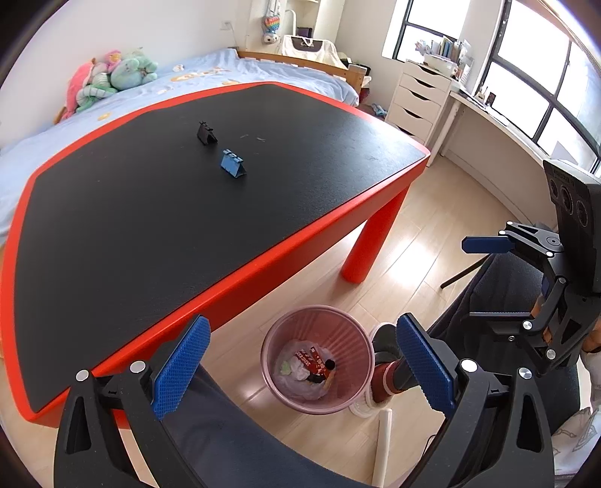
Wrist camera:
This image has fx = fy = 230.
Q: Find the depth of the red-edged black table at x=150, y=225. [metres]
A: 0.174
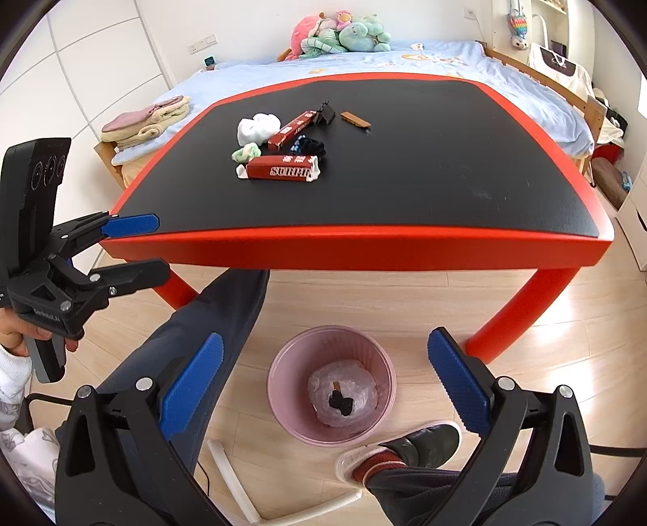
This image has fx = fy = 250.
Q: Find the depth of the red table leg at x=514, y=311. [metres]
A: 0.324
